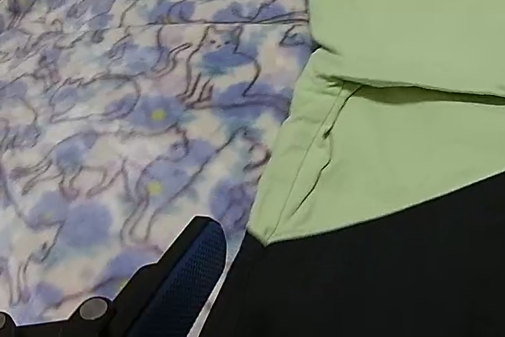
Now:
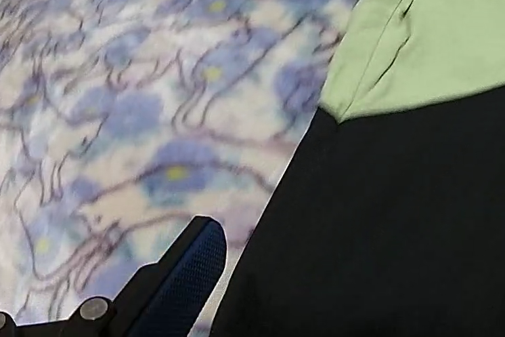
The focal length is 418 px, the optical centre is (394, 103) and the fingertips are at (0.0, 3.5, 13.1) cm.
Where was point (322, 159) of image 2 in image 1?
[252, 281]
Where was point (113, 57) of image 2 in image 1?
[65, 162]
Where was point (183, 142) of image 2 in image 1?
[130, 256]
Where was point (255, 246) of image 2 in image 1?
out of view
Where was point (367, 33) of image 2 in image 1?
[291, 156]
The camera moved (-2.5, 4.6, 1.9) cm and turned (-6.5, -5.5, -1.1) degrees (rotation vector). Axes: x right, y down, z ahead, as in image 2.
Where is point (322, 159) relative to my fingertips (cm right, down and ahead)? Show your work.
In image 1: (252, 281)
Lens distortion: too large to triangulate
Estimated depth ≈ 20.9 cm
Right of the camera = (x - centre x) × depth / focal length = (322 - 394) × 20.9 / 418 = -3.6 cm
Down from the camera = (y - centre y) × depth / focal length = (159 - 103) × 20.9 / 418 = 2.8 cm
Offset = (right, down, depth) - fingertips = (-3.6, 2.8, 20.9) - (0.0, 3.5, 13.1) = (-3.6, -0.7, 7.8) cm
Between the fingers? no
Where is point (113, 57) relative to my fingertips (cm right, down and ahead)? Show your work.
In image 1: (65, 162)
Lens distortion: too large to triangulate
Estimated depth ≈ 26.7 cm
Right of the camera ≈ -21.7 cm
Down from the camera ≈ -3.5 cm
Offset = (right, down, depth) - fingertips = (-21.7, -3.5, 26.7) - (0.0, 3.5, 13.1) = (-21.7, -7.0, 13.6) cm
Between the fingers? no
